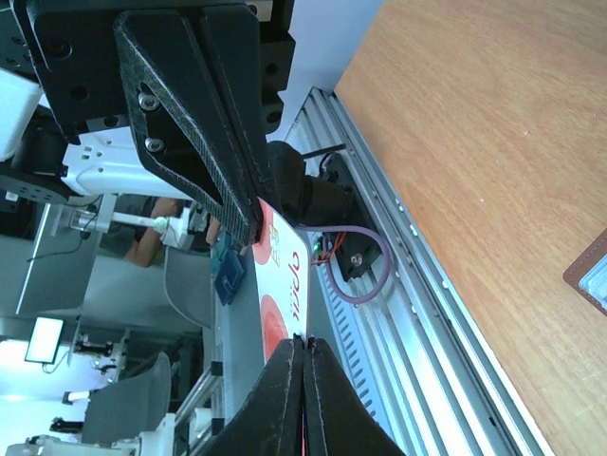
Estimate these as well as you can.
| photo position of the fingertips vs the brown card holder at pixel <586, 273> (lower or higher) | lower |
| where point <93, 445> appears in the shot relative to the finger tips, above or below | below |
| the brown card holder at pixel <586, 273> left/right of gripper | right |
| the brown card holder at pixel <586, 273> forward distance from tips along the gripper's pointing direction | 12.1 cm |
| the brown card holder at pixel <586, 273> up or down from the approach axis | down |
